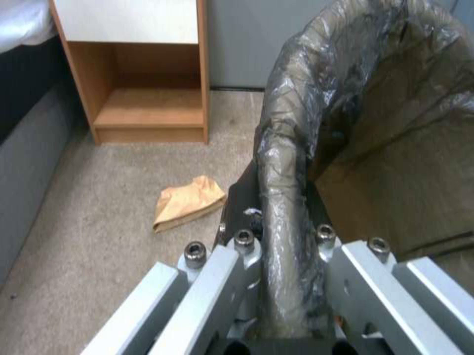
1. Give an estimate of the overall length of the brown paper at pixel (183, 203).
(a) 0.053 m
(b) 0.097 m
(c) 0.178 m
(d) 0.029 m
c
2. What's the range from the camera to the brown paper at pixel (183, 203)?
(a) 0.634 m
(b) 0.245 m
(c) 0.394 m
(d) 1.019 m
a
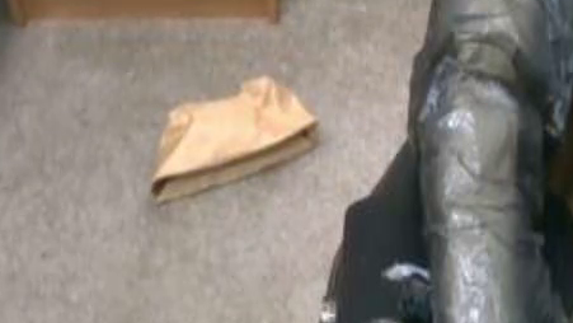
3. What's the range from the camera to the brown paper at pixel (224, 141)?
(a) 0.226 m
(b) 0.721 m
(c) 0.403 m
b
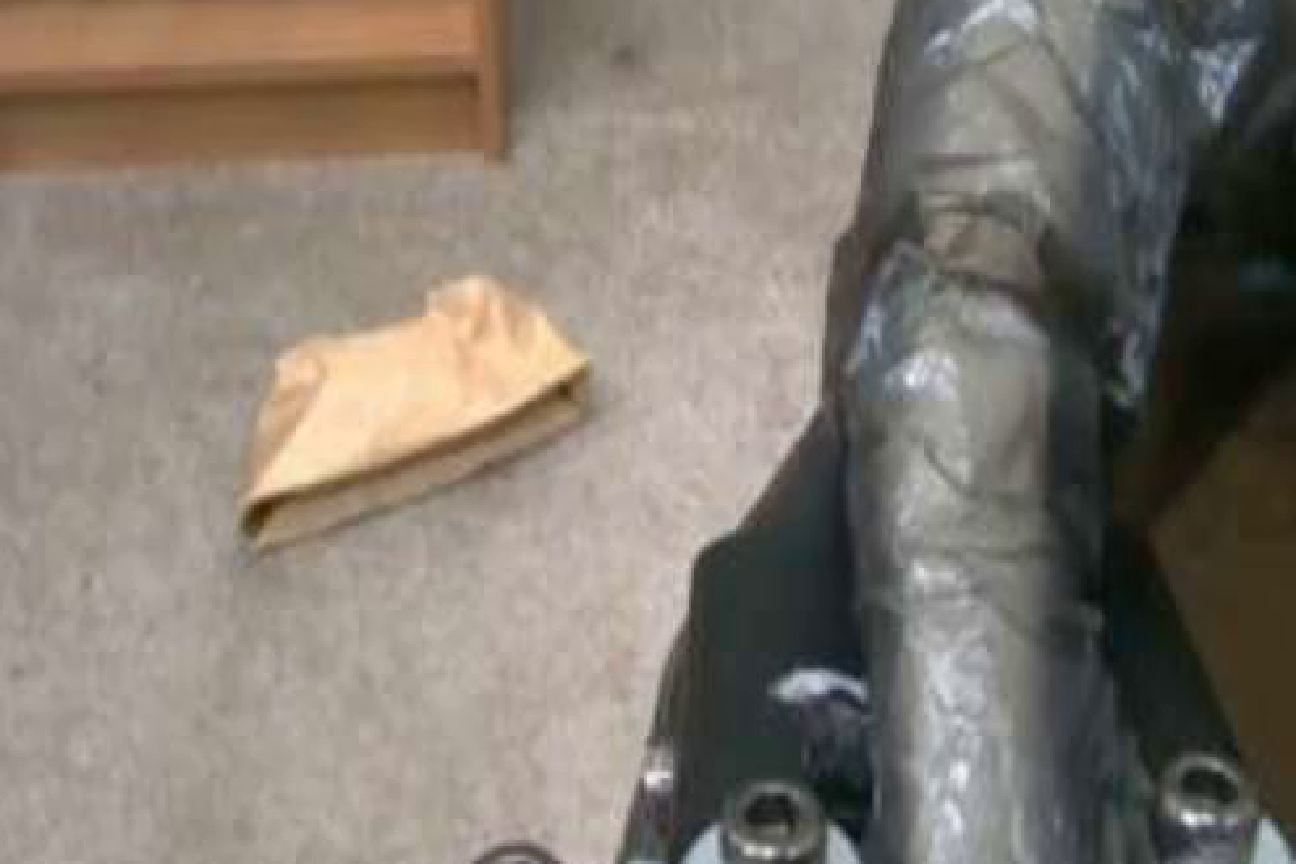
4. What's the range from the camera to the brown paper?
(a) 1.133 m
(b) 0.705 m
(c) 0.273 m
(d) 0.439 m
b
